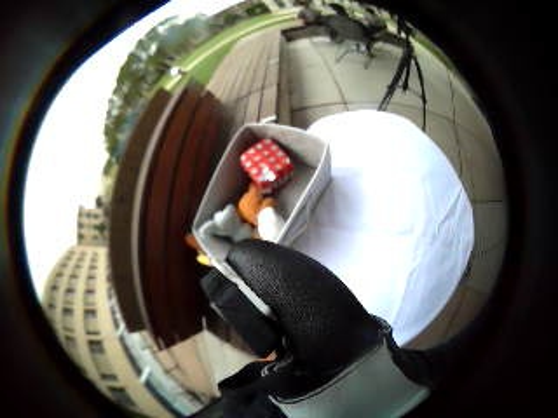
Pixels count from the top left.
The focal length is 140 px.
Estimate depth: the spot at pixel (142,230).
Roughly 0.720 m
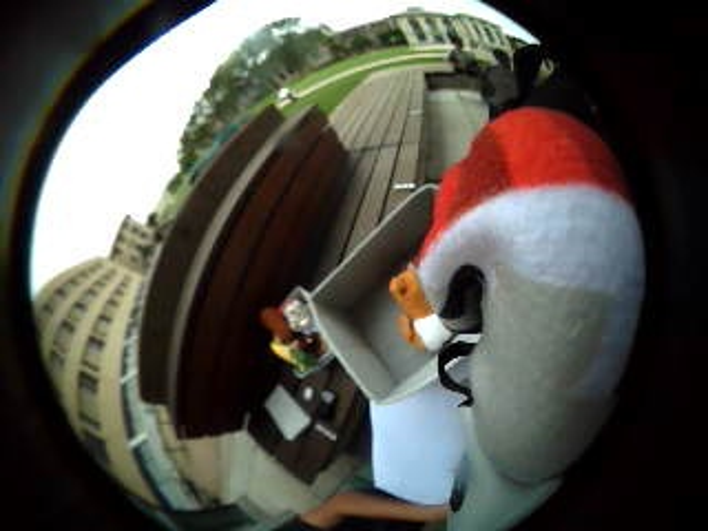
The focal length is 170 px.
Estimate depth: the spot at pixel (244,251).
Roughly 0.815 m
